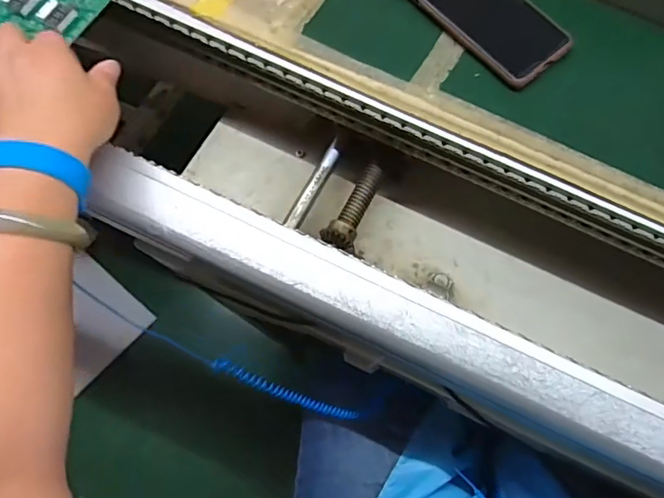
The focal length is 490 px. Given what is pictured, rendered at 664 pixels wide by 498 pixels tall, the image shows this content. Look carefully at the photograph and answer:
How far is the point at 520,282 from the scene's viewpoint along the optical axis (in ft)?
1.520

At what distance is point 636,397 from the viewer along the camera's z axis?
1.019 feet

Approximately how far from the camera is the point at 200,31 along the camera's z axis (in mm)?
469

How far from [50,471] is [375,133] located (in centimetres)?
33.9

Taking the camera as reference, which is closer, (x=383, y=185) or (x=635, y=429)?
(x=635, y=429)

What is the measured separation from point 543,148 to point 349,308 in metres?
0.202

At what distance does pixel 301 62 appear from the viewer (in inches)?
17.31

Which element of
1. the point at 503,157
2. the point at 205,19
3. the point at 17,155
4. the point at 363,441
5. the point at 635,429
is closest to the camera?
the point at 635,429

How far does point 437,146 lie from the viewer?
1.369ft

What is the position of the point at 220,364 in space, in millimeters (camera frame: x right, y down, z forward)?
(-97, 108, 474)

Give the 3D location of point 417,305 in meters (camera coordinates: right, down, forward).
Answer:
(0.064, 0.042, 0.350)

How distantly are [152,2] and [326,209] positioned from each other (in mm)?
236

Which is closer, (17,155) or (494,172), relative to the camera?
(17,155)

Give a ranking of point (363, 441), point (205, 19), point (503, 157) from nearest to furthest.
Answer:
point (503, 157) < point (205, 19) < point (363, 441)

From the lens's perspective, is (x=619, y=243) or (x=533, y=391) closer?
(x=533, y=391)

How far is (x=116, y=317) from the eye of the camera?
1220mm

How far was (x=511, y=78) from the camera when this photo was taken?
406 millimetres

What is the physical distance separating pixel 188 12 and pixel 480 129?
278mm

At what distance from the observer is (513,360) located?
32.7cm

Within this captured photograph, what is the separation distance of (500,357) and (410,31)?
11.85 inches

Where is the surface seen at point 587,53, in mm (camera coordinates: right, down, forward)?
(232, -178, 415)

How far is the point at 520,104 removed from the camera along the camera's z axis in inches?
16.06

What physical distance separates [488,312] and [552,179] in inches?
6.05
